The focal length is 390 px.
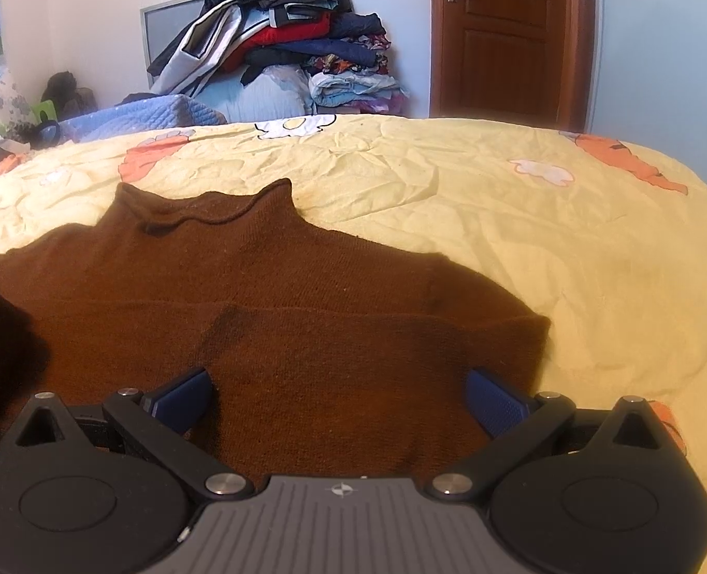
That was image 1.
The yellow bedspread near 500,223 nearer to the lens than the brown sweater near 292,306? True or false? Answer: False.
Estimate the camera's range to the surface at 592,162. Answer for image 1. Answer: 34.7 centimeters.
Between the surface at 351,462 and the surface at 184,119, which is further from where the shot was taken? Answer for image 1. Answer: The surface at 184,119.
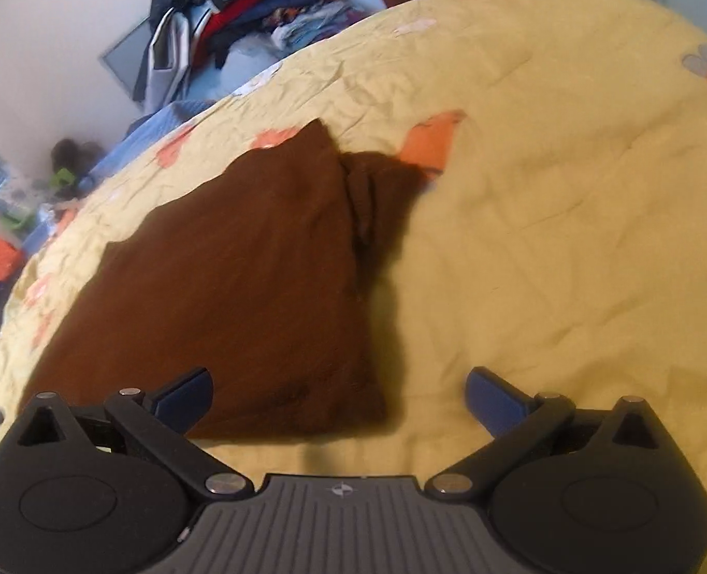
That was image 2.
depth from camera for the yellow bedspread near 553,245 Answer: 15.9 centimeters.
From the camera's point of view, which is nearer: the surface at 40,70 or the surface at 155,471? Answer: The surface at 155,471.
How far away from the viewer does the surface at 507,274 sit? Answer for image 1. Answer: 19.8 centimeters.
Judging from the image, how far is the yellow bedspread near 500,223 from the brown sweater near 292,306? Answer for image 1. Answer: 15.0 centimeters.
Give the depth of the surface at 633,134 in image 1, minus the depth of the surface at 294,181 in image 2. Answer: 50.0 centimeters.
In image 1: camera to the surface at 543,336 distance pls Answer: 15.3 centimeters.
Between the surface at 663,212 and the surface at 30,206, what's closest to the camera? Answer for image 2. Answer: The surface at 663,212.
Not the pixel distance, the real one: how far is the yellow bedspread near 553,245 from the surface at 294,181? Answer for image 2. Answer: 19.1 centimeters.
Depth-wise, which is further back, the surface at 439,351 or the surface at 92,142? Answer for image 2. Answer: The surface at 92,142.
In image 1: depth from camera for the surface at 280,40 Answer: 144.5 centimeters.
